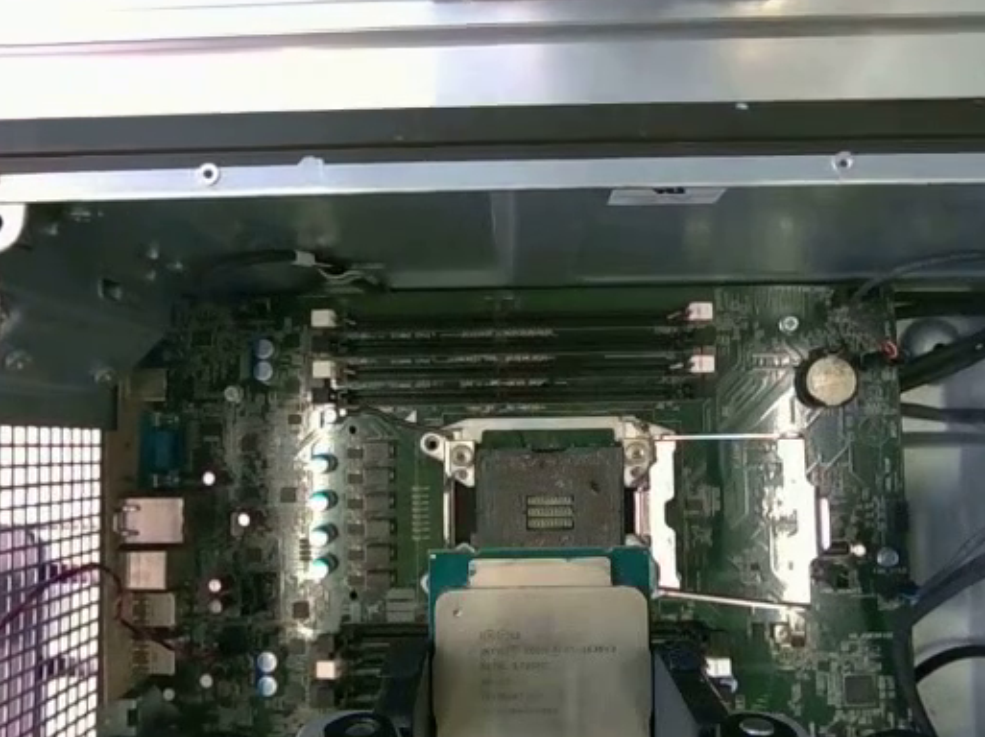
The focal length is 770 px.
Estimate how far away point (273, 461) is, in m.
0.311
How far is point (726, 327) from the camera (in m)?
0.311
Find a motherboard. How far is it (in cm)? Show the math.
Position in the image: (346, 436)
Opposite edges: (125, 519), (903, 519)
Size in pixels = 903 − 125 = 778 px
Real size ≈ 30.0 cm
Distance from the camera = focal length × real size ÷ size in pixels = 770 × 30.0 ÷ 778 = 29.7 cm
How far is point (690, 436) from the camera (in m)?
0.307
